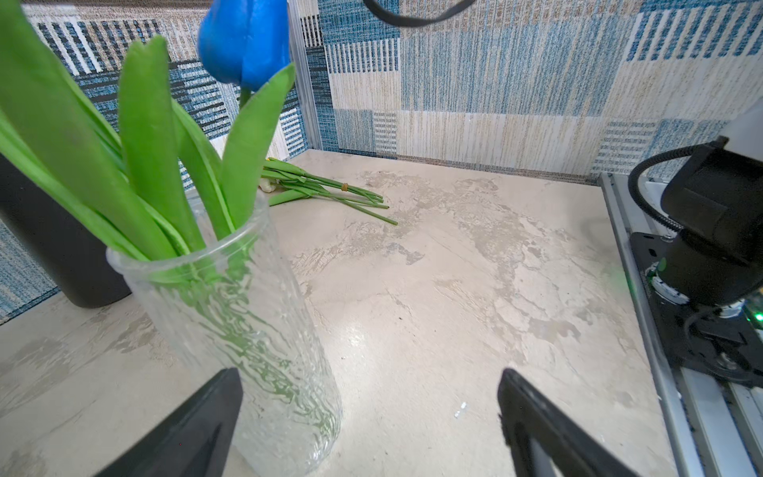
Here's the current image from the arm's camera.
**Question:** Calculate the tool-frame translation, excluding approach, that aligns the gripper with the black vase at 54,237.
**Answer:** 363 mm to the left; 60 mm down.

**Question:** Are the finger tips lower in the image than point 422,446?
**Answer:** No.

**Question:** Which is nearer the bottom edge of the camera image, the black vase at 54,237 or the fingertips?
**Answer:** The fingertips.

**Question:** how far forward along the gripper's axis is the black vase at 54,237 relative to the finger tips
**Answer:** 219 mm.

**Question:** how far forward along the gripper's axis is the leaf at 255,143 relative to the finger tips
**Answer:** 68 mm.

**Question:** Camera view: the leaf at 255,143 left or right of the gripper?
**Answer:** Left.

